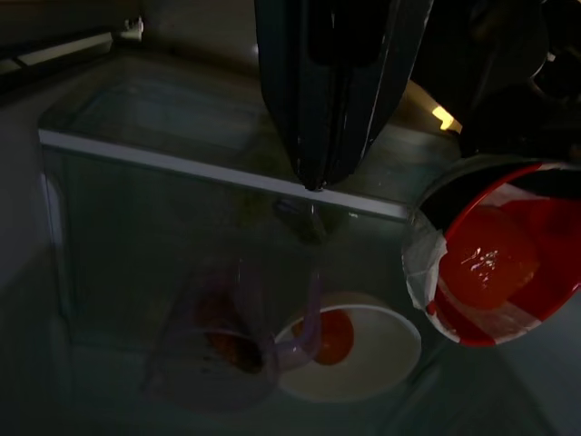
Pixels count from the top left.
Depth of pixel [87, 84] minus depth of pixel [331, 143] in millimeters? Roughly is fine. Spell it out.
Three hundred millimetres.
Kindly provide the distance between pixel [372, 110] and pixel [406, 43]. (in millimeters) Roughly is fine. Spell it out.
Fourteen millimetres.
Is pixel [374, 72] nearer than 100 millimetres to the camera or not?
Yes.
